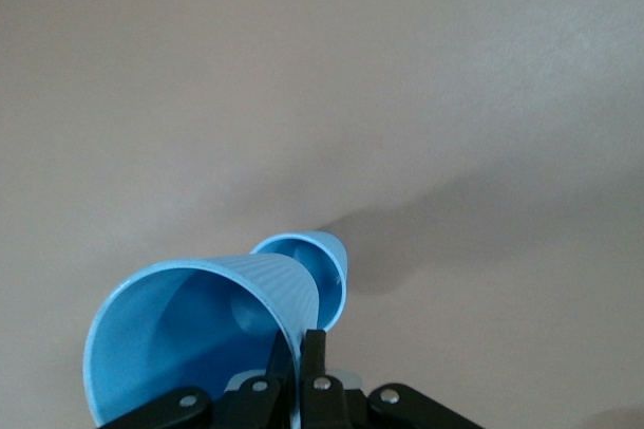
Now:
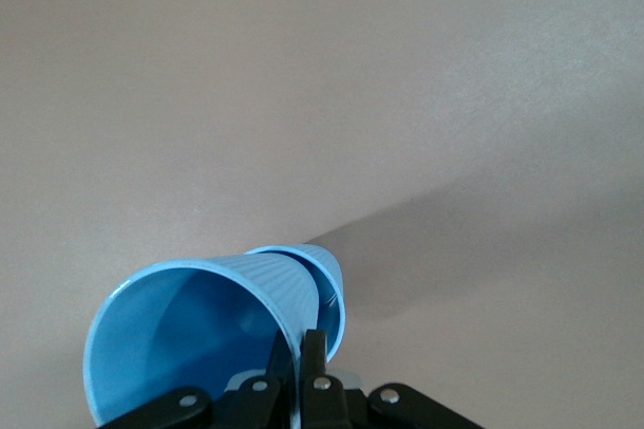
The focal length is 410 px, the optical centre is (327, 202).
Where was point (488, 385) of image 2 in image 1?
[472, 345]
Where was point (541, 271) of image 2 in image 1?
[516, 248]
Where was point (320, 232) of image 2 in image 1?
[329, 220]
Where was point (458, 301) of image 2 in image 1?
[446, 275]
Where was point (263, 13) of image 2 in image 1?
[275, 31]
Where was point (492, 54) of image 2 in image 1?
[472, 62]
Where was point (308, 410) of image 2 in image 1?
on the gripper
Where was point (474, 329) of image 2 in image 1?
[460, 298]
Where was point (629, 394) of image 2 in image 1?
[591, 351]
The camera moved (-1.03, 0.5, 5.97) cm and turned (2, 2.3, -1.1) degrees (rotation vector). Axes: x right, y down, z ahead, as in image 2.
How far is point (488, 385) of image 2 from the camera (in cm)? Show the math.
Same point in image 1: (472, 345)
Lens distortion: small
Corrected for the turn = (472, 345) rotated by (-2, -2.3, 1.1) degrees = (453, 362)
Shift in x = 453 − 488 = -35 px
Pixels from centre = 453 − 327 = 126 px
Depth = (focal length × move right − pixels from centre × move ahead) / shift = (410 × (-1.03) − 126 × 5.97) / (-35) = (-422.3 − 752.22) / (-35) = -1174.52 / (-35) = 33.6 cm
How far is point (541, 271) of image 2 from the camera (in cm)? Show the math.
Same point in image 1: (516, 248)
Lens distortion: small
Corrected for the turn = (516, 248) rotated by (-2, -2.3, 1.1) degrees = (496, 265)
Shift in x = 496 − 541 = -45 px
Pixels from centre = 496 − 327 = 169 px
Depth = (focal length × move right − pixels from centre × move ahead) / shift = (410 × (-1.03) − 169 × 5.97) / (-45) = (-422.3 − 1008.93) / (-45) = -1431.23 / (-45) = 31.8 cm
